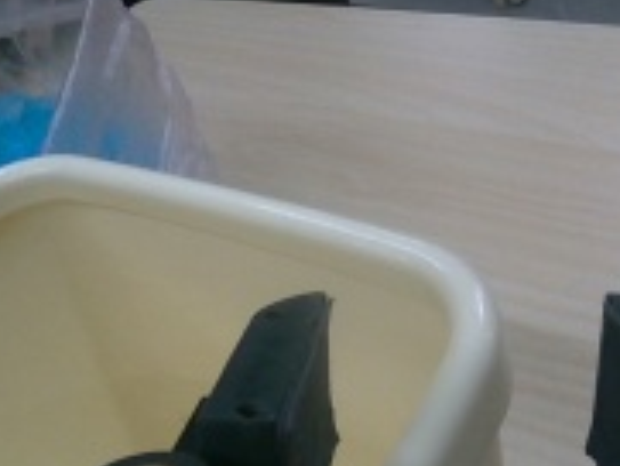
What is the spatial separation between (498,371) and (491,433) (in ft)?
0.035

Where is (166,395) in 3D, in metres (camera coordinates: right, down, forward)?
(-0.046, 0.054, 0.246)

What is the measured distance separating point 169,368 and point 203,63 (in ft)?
1.226

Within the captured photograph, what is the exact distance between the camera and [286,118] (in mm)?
482

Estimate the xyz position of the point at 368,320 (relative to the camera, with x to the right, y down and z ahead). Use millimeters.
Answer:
(14, 20, 168)

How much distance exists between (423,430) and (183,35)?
545mm

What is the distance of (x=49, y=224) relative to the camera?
21.8 centimetres

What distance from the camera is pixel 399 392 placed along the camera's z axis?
17.6 cm

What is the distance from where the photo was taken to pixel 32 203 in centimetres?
21.4

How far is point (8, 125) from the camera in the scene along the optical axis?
35.6cm

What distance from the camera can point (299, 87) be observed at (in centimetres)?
50.6

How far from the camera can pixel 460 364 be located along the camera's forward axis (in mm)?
122

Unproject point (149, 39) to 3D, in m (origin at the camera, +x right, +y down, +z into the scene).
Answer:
(-0.061, -0.074, 0.306)

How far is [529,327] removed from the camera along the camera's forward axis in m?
0.305

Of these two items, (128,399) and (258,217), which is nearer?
(258,217)

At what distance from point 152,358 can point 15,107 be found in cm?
17.5

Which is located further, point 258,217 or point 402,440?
point 258,217

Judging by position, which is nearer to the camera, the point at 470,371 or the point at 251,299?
the point at 470,371

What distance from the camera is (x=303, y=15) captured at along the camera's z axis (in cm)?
58.0

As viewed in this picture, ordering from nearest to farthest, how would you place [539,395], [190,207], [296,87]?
[190,207], [539,395], [296,87]

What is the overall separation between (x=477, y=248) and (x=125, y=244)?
0.617 ft

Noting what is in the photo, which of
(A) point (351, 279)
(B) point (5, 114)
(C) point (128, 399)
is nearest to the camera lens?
(A) point (351, 279)

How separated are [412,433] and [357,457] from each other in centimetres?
9.9
